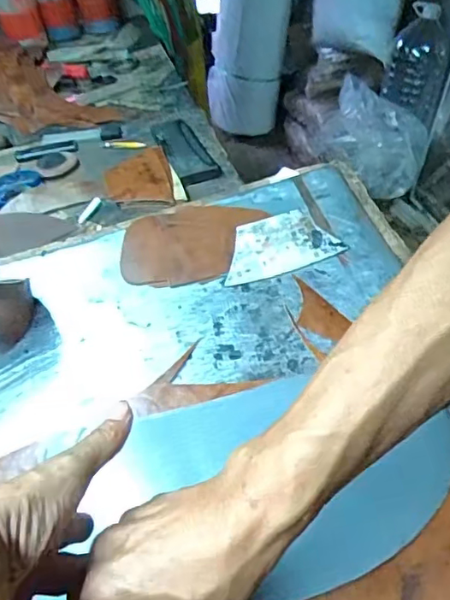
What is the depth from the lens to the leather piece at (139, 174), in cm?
70.0
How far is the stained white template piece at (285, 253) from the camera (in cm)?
55.8
